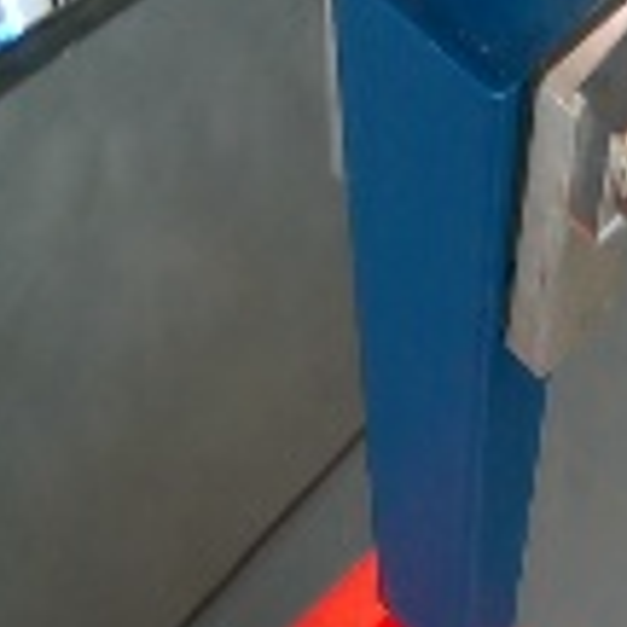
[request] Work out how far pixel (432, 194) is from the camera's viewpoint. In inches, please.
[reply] 5.3 inches
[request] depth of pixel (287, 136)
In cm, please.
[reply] 50.5 centimetres
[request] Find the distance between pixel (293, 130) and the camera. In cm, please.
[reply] 50.7 centimetres
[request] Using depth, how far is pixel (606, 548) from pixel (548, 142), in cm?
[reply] 39.6 centimetres
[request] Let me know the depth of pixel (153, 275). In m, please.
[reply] 0.467 metres
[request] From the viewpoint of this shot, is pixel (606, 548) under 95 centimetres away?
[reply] Yes
